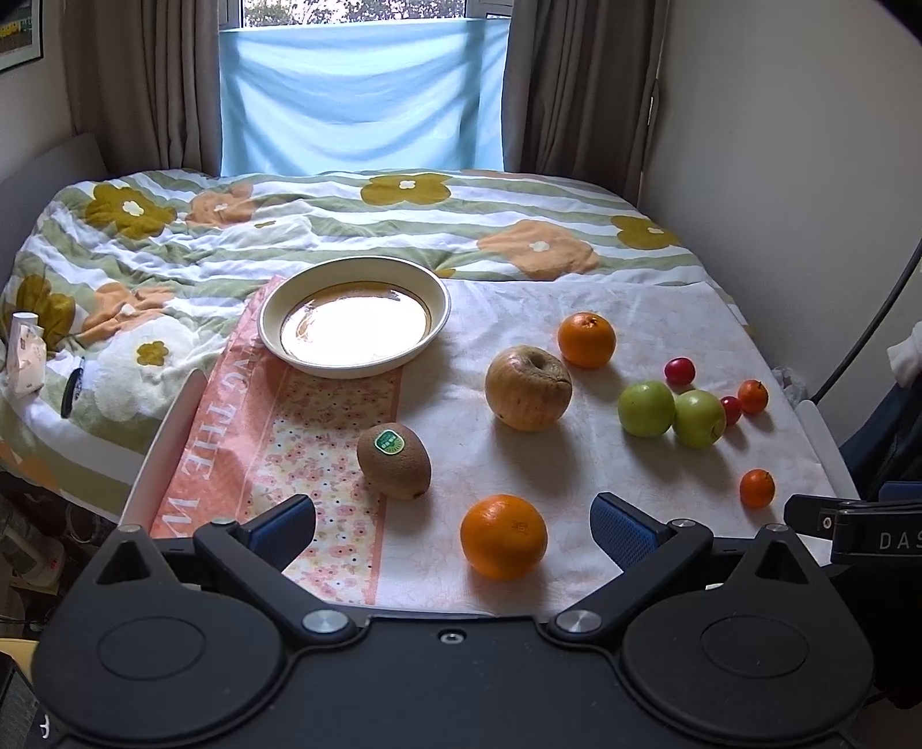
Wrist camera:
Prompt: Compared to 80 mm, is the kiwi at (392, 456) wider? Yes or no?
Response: no

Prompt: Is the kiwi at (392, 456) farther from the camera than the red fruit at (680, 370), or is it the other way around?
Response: the red fruit

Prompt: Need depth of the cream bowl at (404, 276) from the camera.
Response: 49 cm

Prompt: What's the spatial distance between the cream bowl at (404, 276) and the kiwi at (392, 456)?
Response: 26 cm

